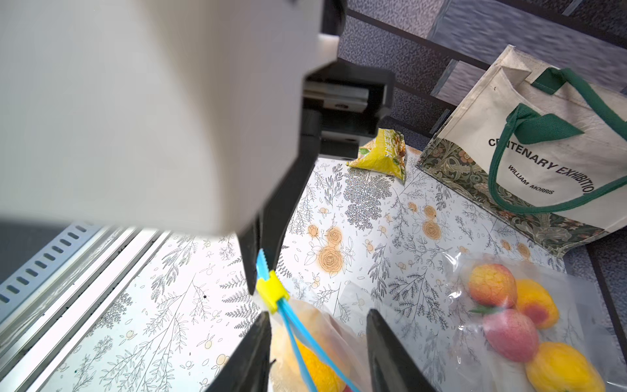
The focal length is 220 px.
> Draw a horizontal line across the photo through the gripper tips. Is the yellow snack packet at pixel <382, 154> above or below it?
above
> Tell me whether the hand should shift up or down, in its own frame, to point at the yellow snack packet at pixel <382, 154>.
down
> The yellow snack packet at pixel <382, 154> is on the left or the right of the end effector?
right
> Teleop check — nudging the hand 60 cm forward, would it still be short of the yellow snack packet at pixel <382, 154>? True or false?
false
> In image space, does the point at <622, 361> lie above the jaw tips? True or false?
false
